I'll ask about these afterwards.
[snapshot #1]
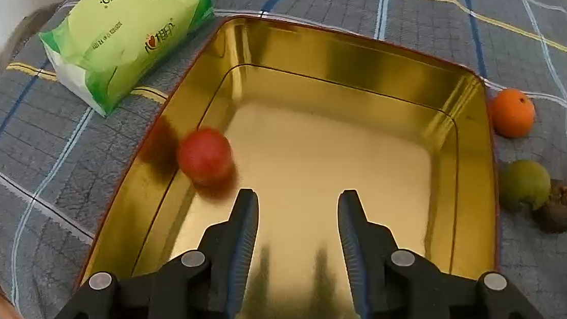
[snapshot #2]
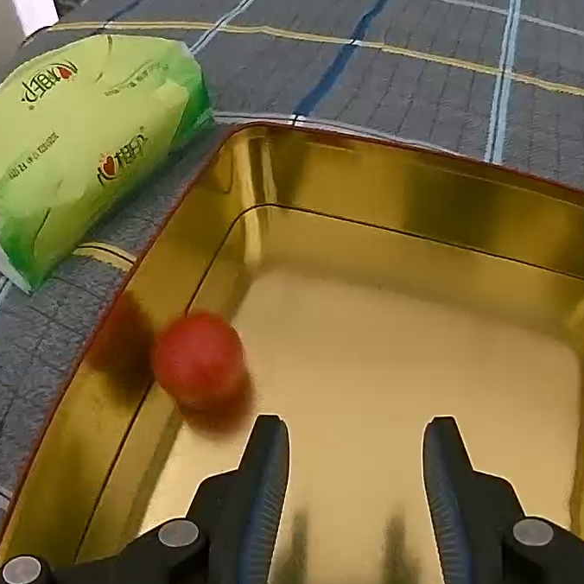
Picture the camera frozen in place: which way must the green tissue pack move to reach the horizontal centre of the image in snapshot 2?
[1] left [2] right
[2] right
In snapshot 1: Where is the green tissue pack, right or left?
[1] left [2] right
[1] left
